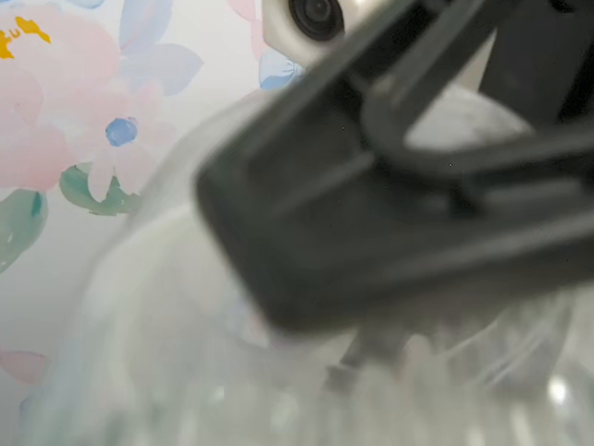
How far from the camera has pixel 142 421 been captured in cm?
7.2

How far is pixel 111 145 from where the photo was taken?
0.514 metres

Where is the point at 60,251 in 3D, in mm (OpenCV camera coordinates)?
(-216, 20, 521)

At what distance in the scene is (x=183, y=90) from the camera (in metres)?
0.543

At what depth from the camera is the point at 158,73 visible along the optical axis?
20.36 inches

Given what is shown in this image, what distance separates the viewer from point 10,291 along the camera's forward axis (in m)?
0.504

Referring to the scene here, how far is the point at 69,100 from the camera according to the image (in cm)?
47.2

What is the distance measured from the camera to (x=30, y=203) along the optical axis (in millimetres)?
485

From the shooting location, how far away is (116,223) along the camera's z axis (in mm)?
548

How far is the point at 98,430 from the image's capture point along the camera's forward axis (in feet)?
0.245
